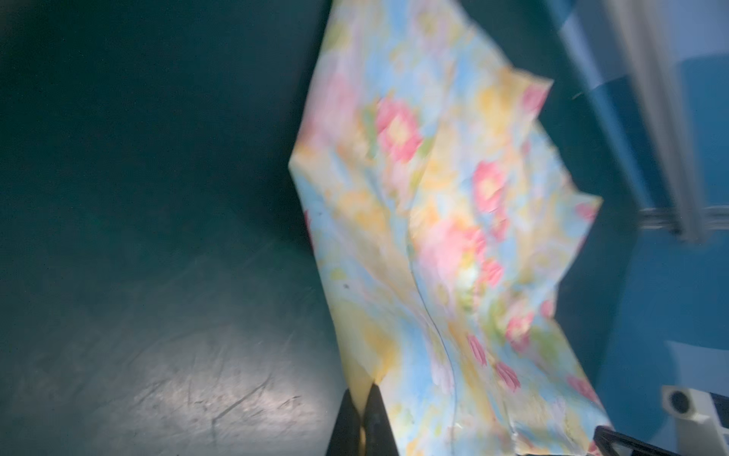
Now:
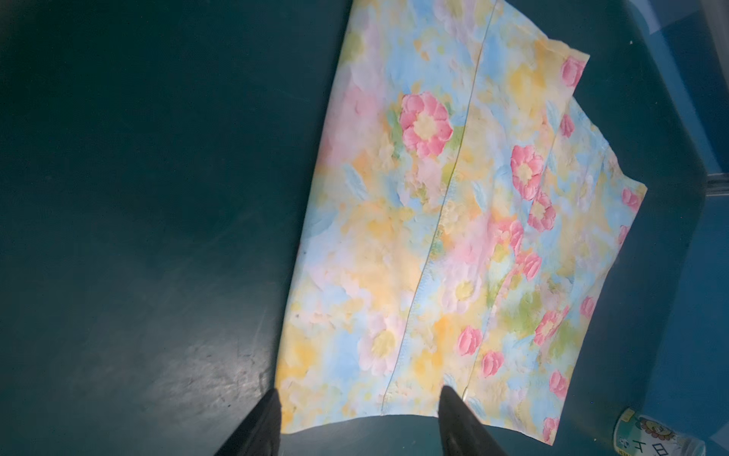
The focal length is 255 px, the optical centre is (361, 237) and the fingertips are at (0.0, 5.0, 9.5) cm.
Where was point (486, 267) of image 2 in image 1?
[454, 273]
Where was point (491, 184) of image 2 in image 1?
[454, 195]
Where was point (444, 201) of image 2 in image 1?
[411, 206]
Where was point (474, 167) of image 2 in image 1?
[438, 177]
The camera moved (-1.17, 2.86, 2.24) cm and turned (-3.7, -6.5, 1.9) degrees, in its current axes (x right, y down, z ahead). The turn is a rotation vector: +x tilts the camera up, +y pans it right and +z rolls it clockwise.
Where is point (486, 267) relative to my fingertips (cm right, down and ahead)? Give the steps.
In image 1: (454, 273)
Lens distortion: small, but non-square pixels can throw off triangulation
Depth ≈ 25.3 cm
Right of the camera ≈ 12.4 cm
Down from the camera ≈ 2.8 cm
From the fingertips = (right, down, depth) - fingertips = (12.4, 2.8, 25.3) - (0.0, 5.0, 9.5) = (12.4, -2.2, 15.8) cm
Would closing now pinch that exact spot? no
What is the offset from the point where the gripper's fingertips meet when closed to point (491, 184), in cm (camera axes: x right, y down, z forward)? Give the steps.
In image 1: (454, 195)
Lens distortion: small, but non-square pixels can throw off triangulation
Depth ≈ 23.8 cm
Right of the camera ≈ 12.2 cm
Down from the camera ≈ -4.6 cm
From the fingertips = (right, down, depth) - fingertips = (12.2, -4.6, 23.8) - (0.0, 5.0, 9.5) = (12.2, -9.6, 14.3) cm
Would closing now pinch that exact spot? no
